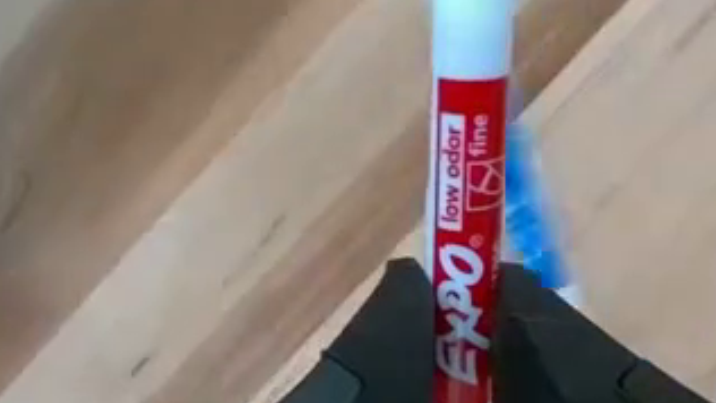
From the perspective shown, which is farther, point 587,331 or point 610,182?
point 610,182

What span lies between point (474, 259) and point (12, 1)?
0.109 m

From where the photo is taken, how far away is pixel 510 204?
0.540 ft

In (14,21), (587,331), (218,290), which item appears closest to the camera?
(587,331)

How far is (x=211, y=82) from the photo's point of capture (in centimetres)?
15.2

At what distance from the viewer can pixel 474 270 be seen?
0.085m

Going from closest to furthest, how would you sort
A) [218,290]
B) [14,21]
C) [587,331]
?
[587,331]
[14,21]
[218,290]

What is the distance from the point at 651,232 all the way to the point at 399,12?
0.081 meters

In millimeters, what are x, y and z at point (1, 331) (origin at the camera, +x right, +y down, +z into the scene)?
(-76, 28, 161)

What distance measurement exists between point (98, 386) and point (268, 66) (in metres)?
0.080

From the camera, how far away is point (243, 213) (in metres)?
0.161

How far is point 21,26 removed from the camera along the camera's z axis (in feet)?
0.475

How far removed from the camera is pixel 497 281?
3.80 inches

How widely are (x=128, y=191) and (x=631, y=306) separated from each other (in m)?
0.121

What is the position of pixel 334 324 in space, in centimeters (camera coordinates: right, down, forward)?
(-0.5, 2.8, 17.0)

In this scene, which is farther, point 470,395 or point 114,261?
point 114,261

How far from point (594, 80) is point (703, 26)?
1.12 inches

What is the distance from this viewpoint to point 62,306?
16.1cm

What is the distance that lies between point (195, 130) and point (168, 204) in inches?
0.67

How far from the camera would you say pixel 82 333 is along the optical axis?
0.537 feet

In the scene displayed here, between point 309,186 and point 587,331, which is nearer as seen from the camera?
point 587,331

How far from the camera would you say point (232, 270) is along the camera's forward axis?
0.537 feet

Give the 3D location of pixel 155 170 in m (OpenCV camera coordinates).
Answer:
(-0.042, -0.006, 0.156)
